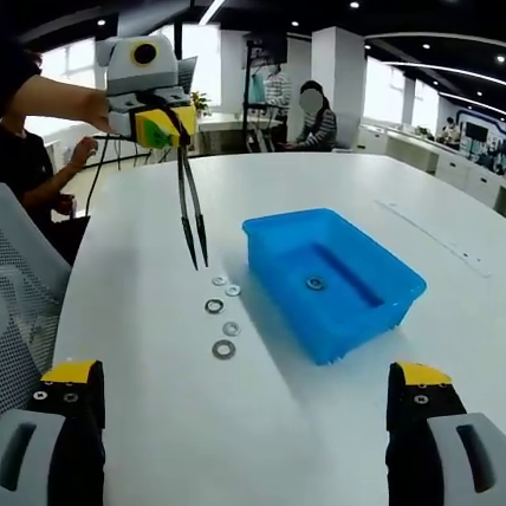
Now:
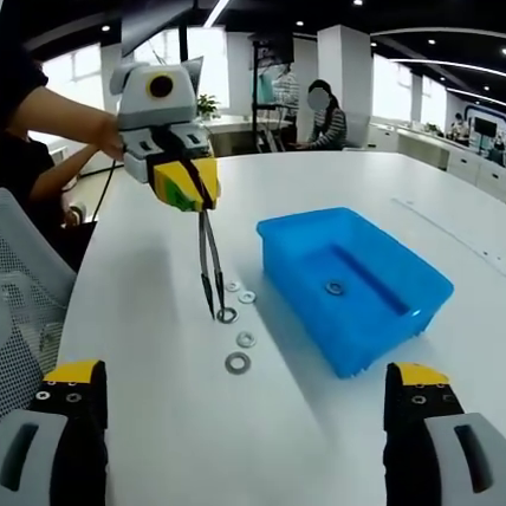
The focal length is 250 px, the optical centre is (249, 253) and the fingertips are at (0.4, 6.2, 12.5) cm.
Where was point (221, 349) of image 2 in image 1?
[208, 337]
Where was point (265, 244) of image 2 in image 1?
[250, 241]
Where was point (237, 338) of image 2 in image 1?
[223, 327]
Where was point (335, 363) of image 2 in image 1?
[313, 351]
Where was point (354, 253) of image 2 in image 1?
[334, 251]
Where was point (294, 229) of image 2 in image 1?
[279, 228]
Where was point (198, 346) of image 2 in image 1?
[186, 334]
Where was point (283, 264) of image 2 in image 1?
[267, 260]
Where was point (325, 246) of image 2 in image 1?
[307, 244]
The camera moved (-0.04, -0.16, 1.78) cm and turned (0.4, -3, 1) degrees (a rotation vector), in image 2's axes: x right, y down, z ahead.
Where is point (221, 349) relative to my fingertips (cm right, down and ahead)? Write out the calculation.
Match in image 1: (208, 337)
Lens distortion: small
With the camera's turn undone = (208, 337) rotated by (-0.4, 3, -1) degrees = (223, 339)
Parallax in y = 339 - 349 = -10 px
Pixels from centre = 339 - 253 = 86 px
Depth = (focal length × move down - pixels from centre × move ahead) / parallax = (250 × (-0.16) - 86 × 1.78) / (-10) = (-40 - 153.08) / (-10) = -193.08 / (-10) = 19.3 cm
Right of the camera ≈ -2.2 cm
Down from the camera ≈ 7.9 cm
From the fingertips = (right, down, depth) - fingertips = (-2.2, 7.9, 19.3) - (0.4, 6.2, 12.5) = (-2.6, 1.7, 6.8) cm
Between the fingers? no
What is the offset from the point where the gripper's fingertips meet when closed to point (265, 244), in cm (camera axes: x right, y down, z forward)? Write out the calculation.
Match in image 1: (250, 241)
Lens distortion: small
With the camera's turn undone = (250, 241) rotated by (-0.4, 3, -1) degrees = (263, 243)
Parallax in x = 263 - 265 = -2 px, too small to triangulate
Depth ≈ 24.5 cm
Right of the camera = (x - centre x) × depth / focal length = (265 - 249) × 24.5 / 250 = 1.6 cm
Down from the camera = (y - centre y) × depth / focal length = (244 - 253) × 24.5 / 250 = -0.9 cm
From the fingertips = (right, down, depth) - fingertips = (1.6, -0.9, 24.5) - (0.4, 6.2, 12.5) = (1.2, -7.1, 12.0) cm
Between the fingers? no
